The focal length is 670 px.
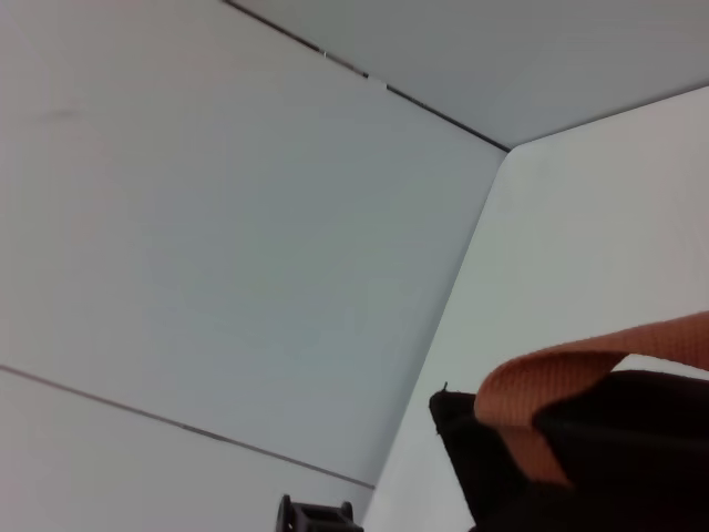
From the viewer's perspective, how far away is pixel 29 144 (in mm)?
607

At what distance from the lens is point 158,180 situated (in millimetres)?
642

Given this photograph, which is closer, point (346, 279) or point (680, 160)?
point (680, 160)

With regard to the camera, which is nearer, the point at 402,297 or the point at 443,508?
the point at 443,508

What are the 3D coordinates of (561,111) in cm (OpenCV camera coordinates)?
(18.4, -14.5, 62.6)

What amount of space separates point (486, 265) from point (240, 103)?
29.6cm

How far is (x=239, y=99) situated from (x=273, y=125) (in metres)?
0.041

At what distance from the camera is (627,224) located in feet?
1.679

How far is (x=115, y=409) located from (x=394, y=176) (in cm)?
36.2

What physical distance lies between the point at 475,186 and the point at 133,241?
0.365 metres

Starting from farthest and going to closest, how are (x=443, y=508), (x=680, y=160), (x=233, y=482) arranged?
1. (x=233, y=482)
2. (x=443, y=508)
3. (x=680, y=160)

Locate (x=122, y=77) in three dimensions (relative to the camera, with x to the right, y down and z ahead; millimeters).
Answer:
(-223, -178, 631)

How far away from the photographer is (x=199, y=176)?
0.654 meters

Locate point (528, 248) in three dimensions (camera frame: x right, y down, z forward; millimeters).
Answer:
(155, -17, 626)

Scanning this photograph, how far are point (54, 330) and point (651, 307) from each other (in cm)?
50.2

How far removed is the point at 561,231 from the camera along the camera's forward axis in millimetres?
589

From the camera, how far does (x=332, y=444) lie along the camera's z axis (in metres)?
0.706

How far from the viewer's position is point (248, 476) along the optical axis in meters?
0.677

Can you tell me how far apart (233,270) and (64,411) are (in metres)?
0.199

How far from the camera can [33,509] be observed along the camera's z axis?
0.613 meters

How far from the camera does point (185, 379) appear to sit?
2.147 ft

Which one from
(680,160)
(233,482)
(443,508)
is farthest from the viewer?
(233,482)
